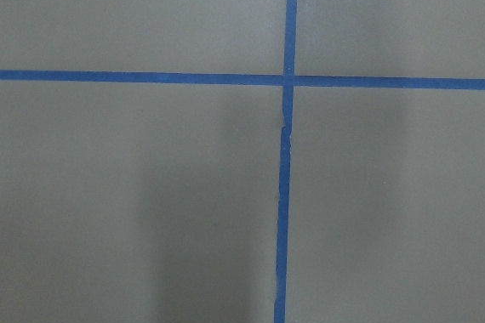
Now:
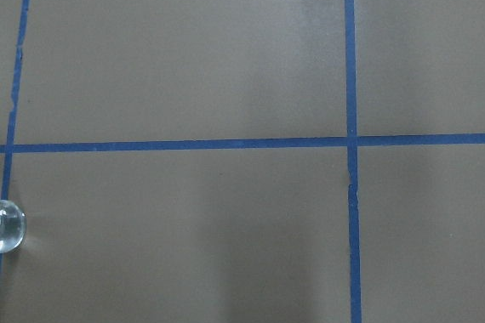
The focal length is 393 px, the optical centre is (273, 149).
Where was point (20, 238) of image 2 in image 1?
out of view
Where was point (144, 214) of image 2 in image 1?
[53, 152]
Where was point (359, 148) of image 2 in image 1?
[295, 88]
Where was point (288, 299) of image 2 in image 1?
[211, 247]
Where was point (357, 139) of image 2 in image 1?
[294, 79]
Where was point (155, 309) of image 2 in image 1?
[62, 257]
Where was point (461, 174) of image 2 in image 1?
[400, 120]
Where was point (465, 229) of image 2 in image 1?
[399, 177]
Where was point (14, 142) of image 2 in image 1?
out of view
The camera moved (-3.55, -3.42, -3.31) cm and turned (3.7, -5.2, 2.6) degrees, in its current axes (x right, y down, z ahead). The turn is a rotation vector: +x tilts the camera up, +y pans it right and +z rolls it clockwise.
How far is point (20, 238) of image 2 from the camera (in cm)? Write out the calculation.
Same point in image 1: out of view, so can't triangulate
Depth by eye: about 44.6 cm
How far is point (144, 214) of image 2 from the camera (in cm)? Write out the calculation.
Same point in image 1: (53, 152)
Lens distortion: small
Corrected for the turn = (53, 152) rotated by (-3.7, 5.2, -2.6) degrees = (98, 186)
Disparity in x = 98 - 144 = -46 px
Pixels from centre = 98 - 273 = -175 px
Depth = (focal length * move right - pixels from centre * move ahead) / disparity = (393 * (-3.55) - (-175) * (-3.31)) / (-46) = (-1395.15 - 579.25) / (-46) = -1974.4 / (-46) = 42.9 cm
